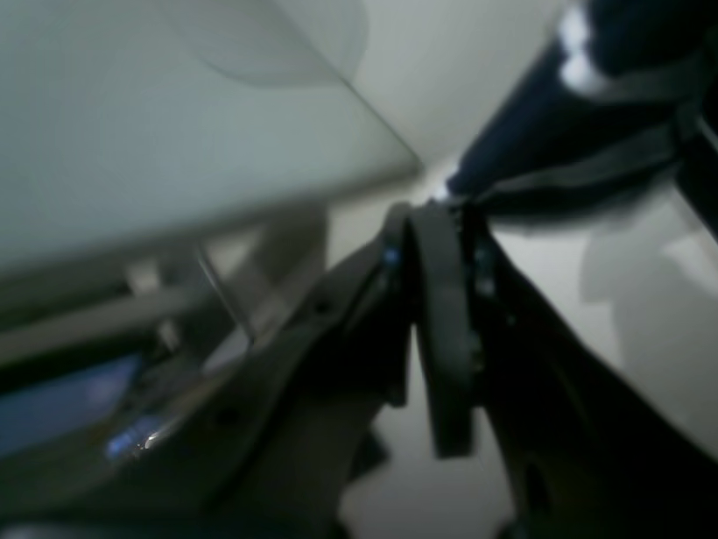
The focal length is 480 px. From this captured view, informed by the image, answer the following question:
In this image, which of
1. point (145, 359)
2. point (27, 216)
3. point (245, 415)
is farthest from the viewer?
point (145, 359)

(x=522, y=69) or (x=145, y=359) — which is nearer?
(x=522, y=69)

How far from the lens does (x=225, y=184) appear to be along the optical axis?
26.9cm

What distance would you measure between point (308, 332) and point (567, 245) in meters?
0.232

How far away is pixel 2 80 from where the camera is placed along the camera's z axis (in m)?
0.259

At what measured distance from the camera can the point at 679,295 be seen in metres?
0.230

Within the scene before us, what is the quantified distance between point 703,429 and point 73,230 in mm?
336

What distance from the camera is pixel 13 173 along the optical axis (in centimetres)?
23.5

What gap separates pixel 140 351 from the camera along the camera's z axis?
0.438 meters

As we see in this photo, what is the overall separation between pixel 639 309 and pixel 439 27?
20.9 cm

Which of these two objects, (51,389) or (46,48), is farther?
(51,389)

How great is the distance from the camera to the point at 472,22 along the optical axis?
0.883ft

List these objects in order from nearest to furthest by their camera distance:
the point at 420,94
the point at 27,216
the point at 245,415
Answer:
the point at 245,415 < the point at 27,216 < the point at 420,94

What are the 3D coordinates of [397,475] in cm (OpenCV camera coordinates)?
(4.5, 22.5, 52.6)

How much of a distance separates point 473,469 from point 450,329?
377 mm

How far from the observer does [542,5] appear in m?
0.235

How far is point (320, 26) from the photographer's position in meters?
0.363

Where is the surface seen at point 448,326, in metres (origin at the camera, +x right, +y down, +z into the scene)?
(0.017, 0.011, 0.090)

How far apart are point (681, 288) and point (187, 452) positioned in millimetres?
253

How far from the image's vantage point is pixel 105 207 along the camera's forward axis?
0.787 ft

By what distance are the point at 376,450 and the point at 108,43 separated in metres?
0.447

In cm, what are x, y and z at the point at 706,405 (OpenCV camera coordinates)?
(19.1, 7.6, 23.8)
